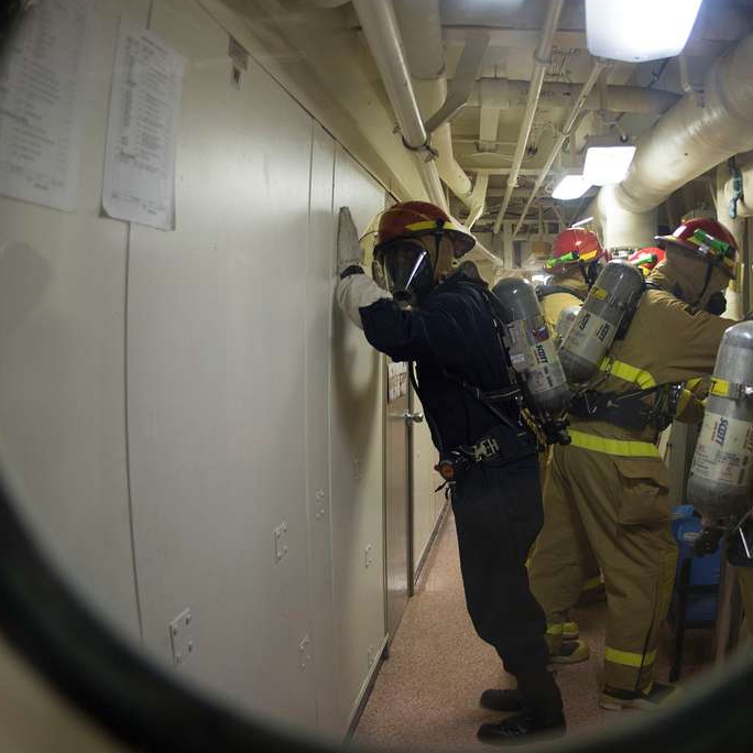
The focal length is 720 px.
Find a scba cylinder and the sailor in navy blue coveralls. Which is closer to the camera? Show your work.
Scba cylinder: at (734, 421), depth ≈ 182.6 cm
Sailor in navy blue coveralls: at (464, 440), depth ≈ 225.3 cm
Comparison: 182.6 < 225.3
Answer: scba cylinder
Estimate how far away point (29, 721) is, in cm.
68.5
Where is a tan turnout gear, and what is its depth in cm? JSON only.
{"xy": [620, 494], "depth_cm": 250.5}
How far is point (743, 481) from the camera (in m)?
1.821
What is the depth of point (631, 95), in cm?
266.8
